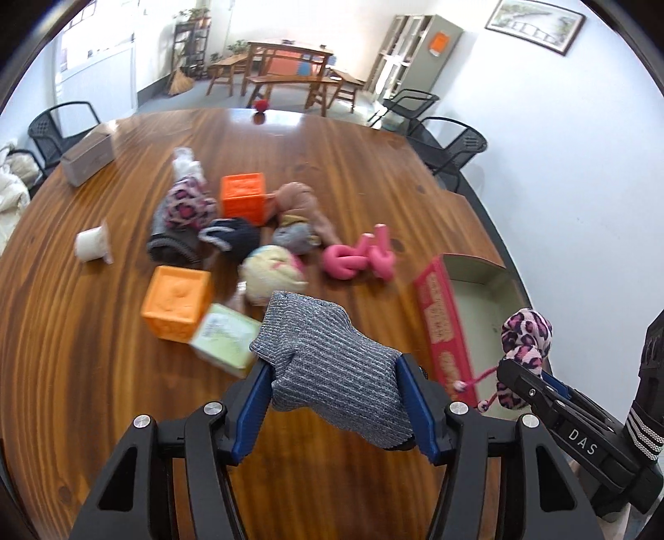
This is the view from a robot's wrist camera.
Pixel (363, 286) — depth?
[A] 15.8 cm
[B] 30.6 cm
[B]
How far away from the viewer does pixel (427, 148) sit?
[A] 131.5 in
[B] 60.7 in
[B]
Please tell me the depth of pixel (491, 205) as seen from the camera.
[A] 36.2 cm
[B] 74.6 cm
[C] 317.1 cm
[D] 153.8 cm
[D]
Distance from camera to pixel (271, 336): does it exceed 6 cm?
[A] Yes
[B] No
[A]
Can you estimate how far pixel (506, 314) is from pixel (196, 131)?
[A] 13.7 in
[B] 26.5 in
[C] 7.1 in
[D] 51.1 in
[B]
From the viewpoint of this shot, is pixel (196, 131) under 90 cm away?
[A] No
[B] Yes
[B]
